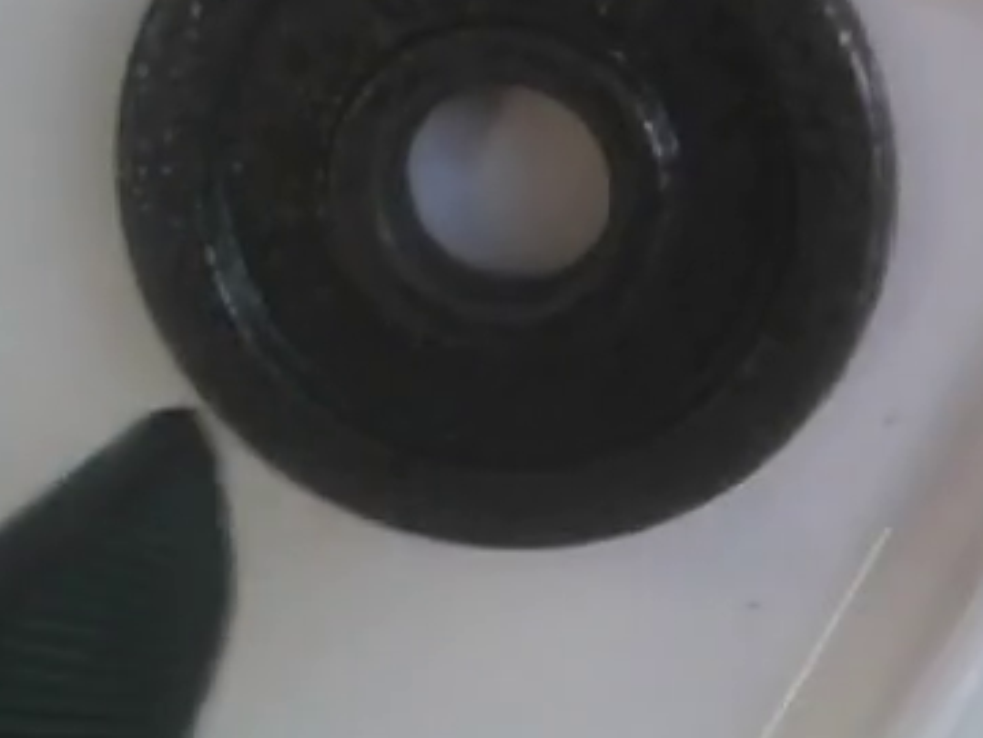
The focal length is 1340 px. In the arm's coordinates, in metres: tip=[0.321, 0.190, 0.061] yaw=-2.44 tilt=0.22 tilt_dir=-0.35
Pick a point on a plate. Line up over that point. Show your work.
Plate: pixel (714, 20)
Spot straight below the gripper: (654, 417)
Gap right in the picture ~ 0.006 m
Gap up in the picture ~ 0.047 m
Picture right, in the arm's axes = (cos(yaw), sin(yaw)) = (cos(-2.44), sin(-2.44)) = (-0.764, -0.645)
Picture up, in the arm's axes = (-sin(yaw), cos(yaw)) = (0.645, -0.764)
Move = gap right * picture right + gap up * picture up = 0.006 * (-0.764, -0.645) + 0.047 * (0.645, -0.764) = (0.026, -0.040) m
New position = tip + move = (0.321, 0.190) + (0.026, -0.040) = (0.347, 0.150) m
Distance to move = sqrt(0.026**2 + (-0.040)**2) = 0.048 m
Lined up before the move (within 0.02 m)? 0.048 >= 0.02, so no
